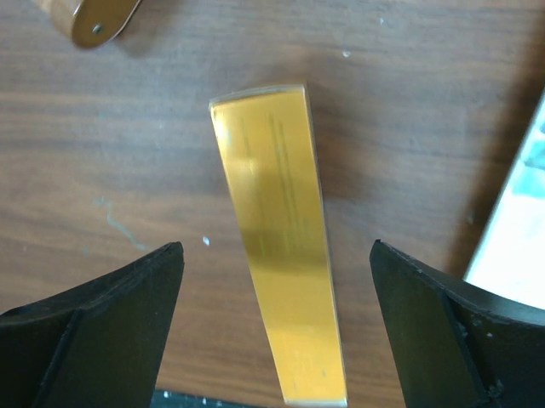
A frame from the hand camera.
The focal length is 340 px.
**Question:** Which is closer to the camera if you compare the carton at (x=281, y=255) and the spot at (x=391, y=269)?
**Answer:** The spot at (x=391, y=269).

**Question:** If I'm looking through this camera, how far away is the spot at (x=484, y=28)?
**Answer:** 15.6 cm.

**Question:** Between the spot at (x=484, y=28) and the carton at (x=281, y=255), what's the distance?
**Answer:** 14.4 cm.

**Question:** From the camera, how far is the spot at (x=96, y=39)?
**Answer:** 15.8 cm.

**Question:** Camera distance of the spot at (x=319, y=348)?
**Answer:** 18.7 cm.

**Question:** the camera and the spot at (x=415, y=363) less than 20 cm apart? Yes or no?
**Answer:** Yes.

